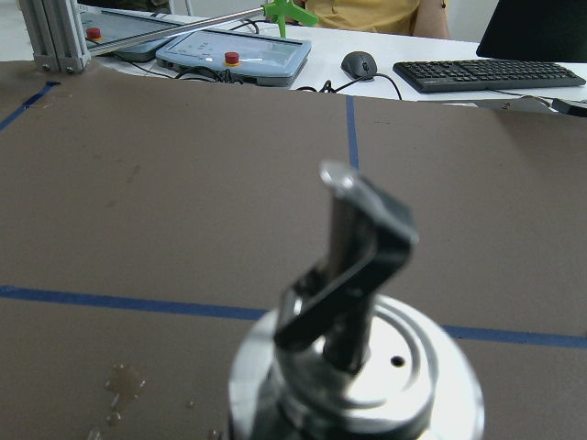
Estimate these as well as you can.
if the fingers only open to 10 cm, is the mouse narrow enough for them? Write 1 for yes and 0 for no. 1
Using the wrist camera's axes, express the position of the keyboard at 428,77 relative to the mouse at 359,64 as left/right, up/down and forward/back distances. 14.9 cm right; 3.1 cm down; 0.9 cm back
